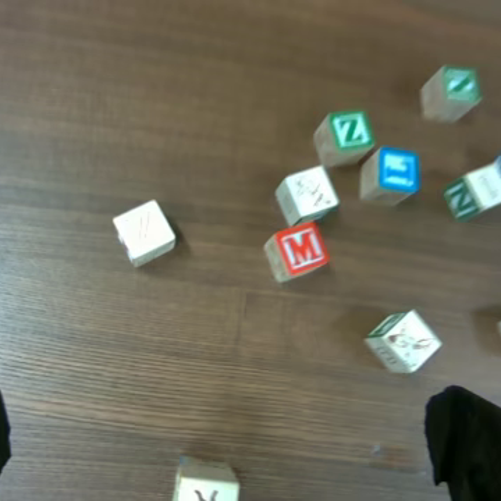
Suppose a robot labels objects in order along a horizontal pass, and the pale wooden cube @ [401, 341] gets an earlier label than the cream cube @ [305, 192]. Did it start at the right or left?
A: left B: right

B

Suppose the cream cube @ [305, 192] is dragged straight away from the pale wooden cube @ [401, 341]. Which way does it move in the camera's view, right or left?
A: left B: right

A

